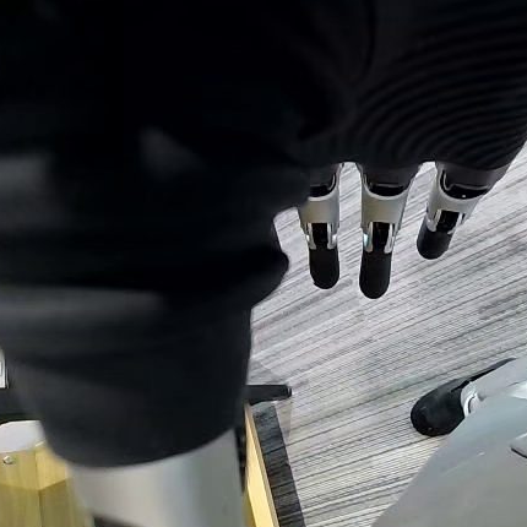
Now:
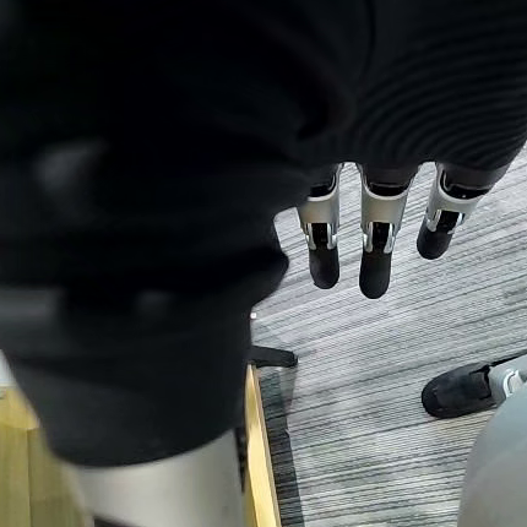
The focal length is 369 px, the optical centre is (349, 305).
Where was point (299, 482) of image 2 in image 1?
[303, 512]
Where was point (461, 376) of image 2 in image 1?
[445, 394]
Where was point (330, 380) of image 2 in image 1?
[324, 408]
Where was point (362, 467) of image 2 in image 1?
[362, 491]
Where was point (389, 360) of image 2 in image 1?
[377, 384]
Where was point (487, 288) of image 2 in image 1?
[461, 305]
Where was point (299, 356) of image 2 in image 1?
[293, 387]
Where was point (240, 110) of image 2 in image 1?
on the gripper
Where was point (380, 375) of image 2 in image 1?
[371, 399]
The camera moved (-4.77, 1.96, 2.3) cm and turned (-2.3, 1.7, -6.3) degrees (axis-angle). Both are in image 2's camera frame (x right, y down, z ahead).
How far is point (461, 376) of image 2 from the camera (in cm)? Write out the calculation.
Same point in image 1: (445, 394)
Lens distortion: small
Without the rotation = (445, 394) rotated by (2.3, -1.7, 6.3) degrees = (423, 387)
Shift in x = 423 - 461 = -38 px
Pixels from centre = 423 - 349 = 74 px
Depth = (focal length * move right - pixels from centre * move ahead) / shift = (369 * (-4.77) - 74 * 2.3) / (-38) = (-1760.13 - 170.2) / (-38) = -1930.33 / (-38) = 50.8 cm
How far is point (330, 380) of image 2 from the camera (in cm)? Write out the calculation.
Same point in image 1: (324, 408)
Lens distortion: small
Without the rotation = (324, 408) rotated by (2.3, -1.7, 6.3) degrees = (303, 389)
Shift in x = 303 - 330 = -27 px
Pixels from centre = 303 - 349 = -46 px
Depth = (focal length * move right - pixels from centre * move ahead) / shift = (369 * (-4.77) - (-46) * 2.3) / (-27) = (-1760.13 - (-105.8)) / (-27) = -1654.33 / (-27) = 61.3 cm
